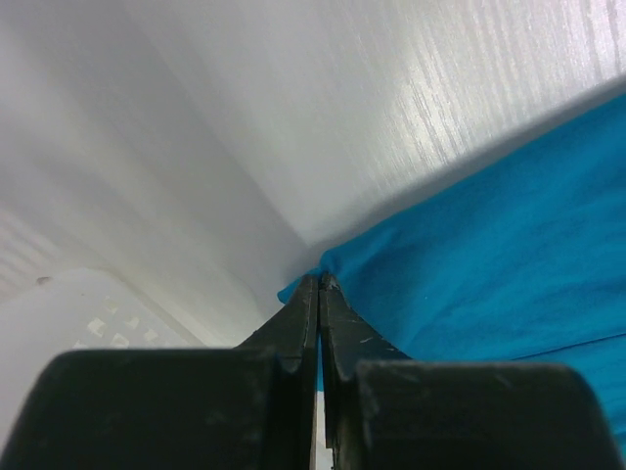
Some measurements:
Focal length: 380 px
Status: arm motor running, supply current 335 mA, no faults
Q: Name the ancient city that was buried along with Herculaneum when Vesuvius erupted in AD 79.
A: Pompeii
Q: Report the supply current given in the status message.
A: 335 mA
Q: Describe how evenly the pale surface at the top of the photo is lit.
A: unevenly, with soft shadows
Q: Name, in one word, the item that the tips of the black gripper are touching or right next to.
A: cloth
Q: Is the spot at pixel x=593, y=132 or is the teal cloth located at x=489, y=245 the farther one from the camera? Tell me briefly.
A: Probably the teal cloth located at x=489, y=245.
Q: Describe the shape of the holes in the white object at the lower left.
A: The holes are small and roughly square with rounded corners.
